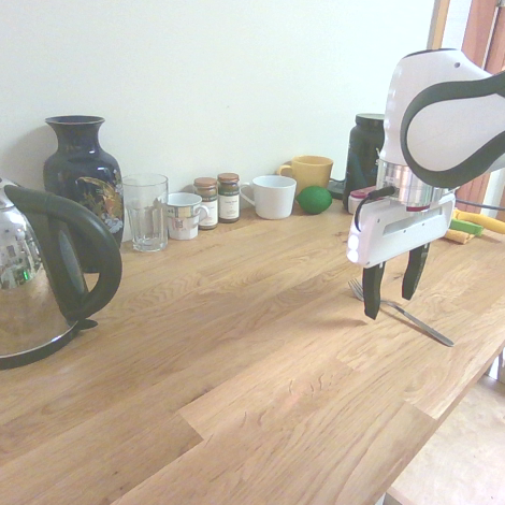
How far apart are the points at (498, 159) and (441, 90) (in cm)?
8.4
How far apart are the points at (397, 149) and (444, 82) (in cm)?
13.3
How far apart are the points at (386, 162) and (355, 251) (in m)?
0.120
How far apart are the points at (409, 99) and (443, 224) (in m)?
0.213
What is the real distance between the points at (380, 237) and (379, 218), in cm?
2.9
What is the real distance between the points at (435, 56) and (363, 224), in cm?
20.3
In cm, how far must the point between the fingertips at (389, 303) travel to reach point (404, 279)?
4.8
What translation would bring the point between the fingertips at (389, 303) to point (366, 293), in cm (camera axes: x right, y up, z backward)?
-4.3, 1.9, 4.0
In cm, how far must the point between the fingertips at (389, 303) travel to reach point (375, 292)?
6.9
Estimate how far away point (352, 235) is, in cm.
53.1
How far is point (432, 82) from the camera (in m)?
0.474
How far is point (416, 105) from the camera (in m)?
0.405
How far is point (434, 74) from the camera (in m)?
0.472
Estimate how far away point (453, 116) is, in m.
0.376
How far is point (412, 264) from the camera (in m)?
0.638
